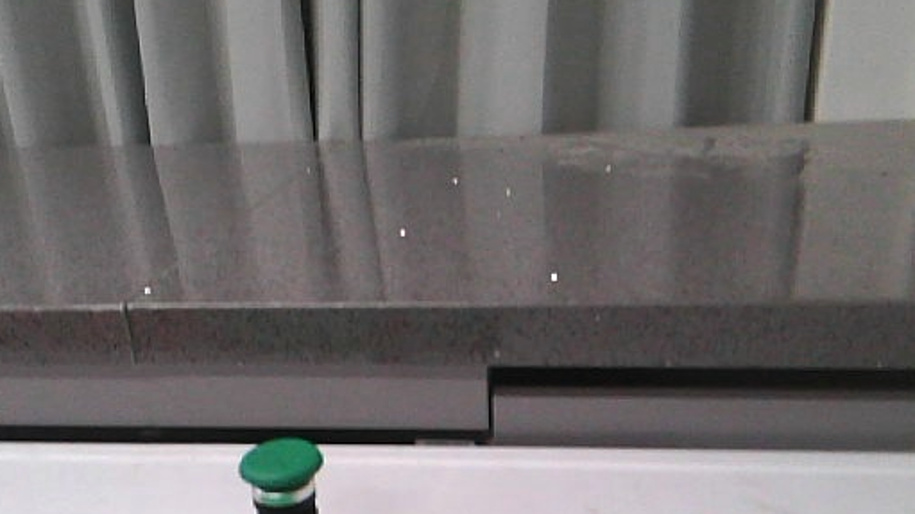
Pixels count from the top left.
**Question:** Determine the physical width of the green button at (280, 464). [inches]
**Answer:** approx. 1.4 inches

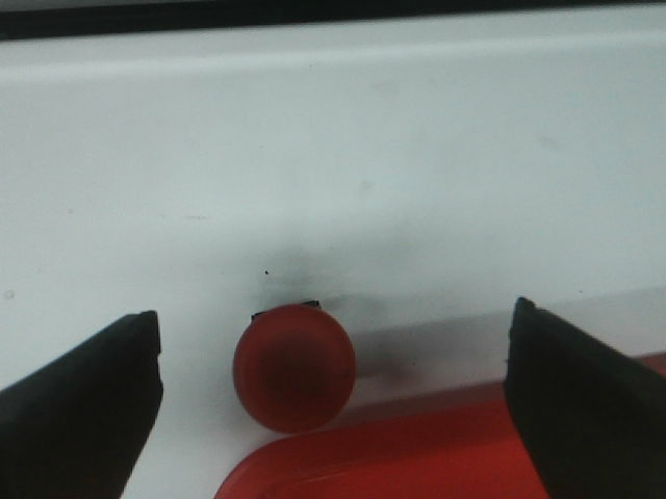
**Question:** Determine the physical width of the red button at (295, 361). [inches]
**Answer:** approx. 1.5 inches

